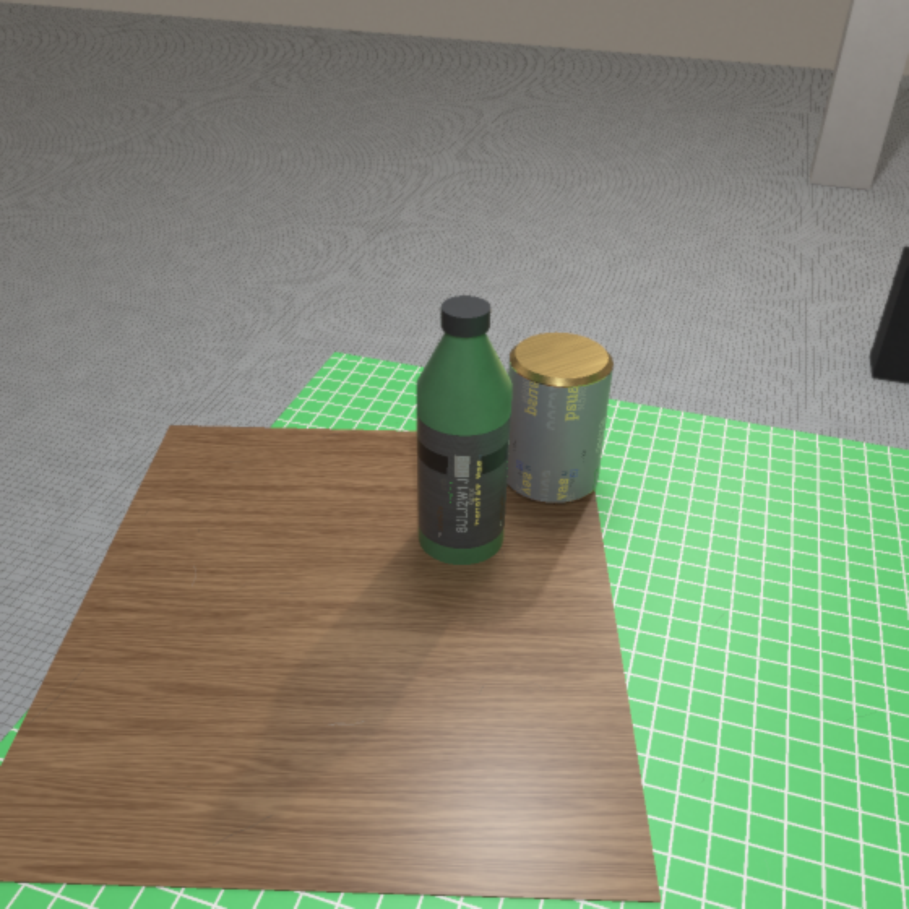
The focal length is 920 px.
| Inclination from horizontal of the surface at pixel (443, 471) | 90 degrees |
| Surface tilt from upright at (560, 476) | 0 degrees |
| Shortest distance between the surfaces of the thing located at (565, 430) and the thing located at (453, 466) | 0.031 m |
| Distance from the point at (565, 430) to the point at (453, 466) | 0.102 m |
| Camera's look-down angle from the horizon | 36 degrees |
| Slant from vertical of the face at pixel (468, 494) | 0 degrees |
